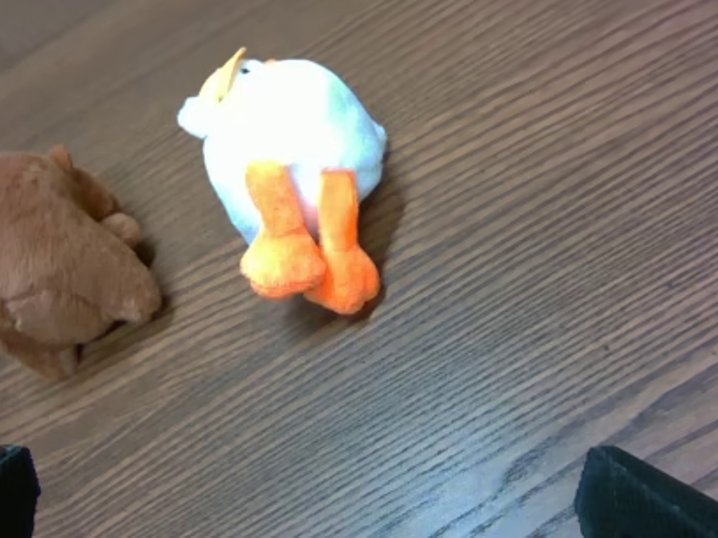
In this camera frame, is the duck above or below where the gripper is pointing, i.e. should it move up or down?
up
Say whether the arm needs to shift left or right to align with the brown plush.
left
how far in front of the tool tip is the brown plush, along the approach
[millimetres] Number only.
151
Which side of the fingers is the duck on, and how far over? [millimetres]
left: 6
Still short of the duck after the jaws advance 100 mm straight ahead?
yes
